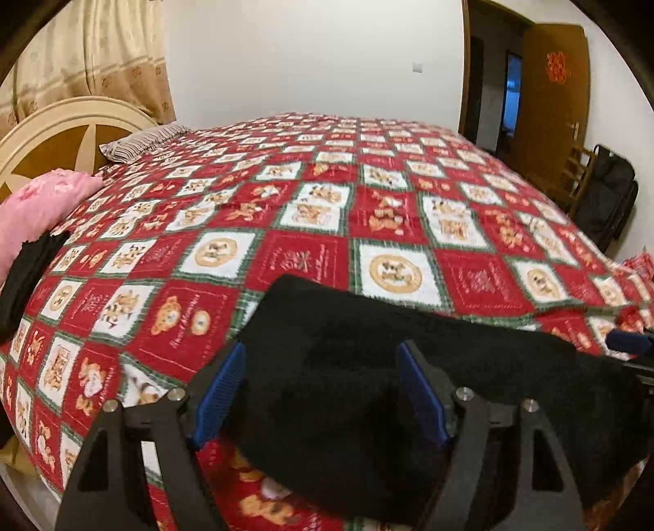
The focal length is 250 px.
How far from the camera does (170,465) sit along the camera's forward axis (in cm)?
4.0

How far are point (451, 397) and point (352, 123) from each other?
113.5cm

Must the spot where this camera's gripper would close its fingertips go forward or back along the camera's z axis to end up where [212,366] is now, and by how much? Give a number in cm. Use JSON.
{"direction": "back", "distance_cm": 4.3}

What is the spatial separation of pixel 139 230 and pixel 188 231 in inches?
4.73

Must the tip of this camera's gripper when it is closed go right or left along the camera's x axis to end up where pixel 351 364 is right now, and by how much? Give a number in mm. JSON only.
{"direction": "right", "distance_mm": 21}

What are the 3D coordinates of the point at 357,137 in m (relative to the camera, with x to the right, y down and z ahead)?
(0.112, -0.418, 0.656)

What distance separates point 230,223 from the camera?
0.304 meters

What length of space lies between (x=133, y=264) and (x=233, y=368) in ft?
0.888

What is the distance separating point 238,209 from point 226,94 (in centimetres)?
197.7

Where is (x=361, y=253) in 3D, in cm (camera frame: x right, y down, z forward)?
(4.3, -2.5, 25.0)

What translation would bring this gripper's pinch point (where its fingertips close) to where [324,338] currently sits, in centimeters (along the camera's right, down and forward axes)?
(0.4, 0.7, 4.0)

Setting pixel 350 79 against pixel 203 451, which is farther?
pixel 350 79

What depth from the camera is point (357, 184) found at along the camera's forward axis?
1.229ft

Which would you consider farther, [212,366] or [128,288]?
[128,288]

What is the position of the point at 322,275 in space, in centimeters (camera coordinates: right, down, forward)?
(0.3, -0.3, 22.6)

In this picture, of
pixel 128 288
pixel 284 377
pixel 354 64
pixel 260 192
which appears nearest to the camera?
pixel 284 377

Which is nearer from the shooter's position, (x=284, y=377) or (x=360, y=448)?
(x=360, y=448)

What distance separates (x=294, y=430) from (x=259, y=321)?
3.42 inches

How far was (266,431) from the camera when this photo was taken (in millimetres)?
122

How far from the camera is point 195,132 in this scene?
1199 millimetres

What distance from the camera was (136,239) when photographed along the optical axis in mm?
308

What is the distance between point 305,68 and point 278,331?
6.983ft

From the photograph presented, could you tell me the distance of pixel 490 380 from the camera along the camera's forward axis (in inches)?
5.15

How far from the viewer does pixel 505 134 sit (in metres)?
2.684

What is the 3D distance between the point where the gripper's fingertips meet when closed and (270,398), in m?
0.048

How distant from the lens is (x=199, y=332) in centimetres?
18.0

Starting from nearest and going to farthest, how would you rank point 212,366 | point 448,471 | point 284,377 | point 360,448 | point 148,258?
point 448,471
point 212,366
point 360,448
point 284,377
point 148,258
